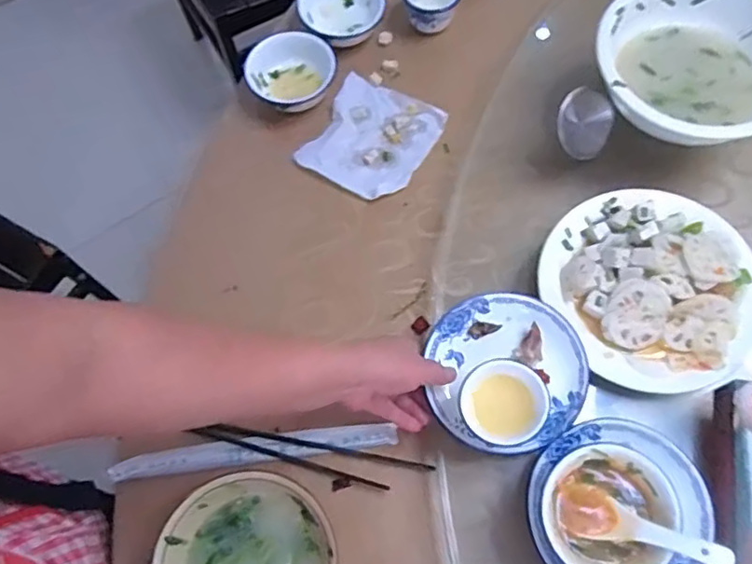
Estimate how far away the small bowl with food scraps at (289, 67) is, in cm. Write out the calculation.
Opposite edges: (242, 69), (336, 69)
Actual span ≈ 12.0 cm
Span in the image = 336 - 242 = 94 px
Focal length ≈ 580 px
Distance = focal length * actual span / span in the image = 580 * 12.0 / 94 = 74.0 cm
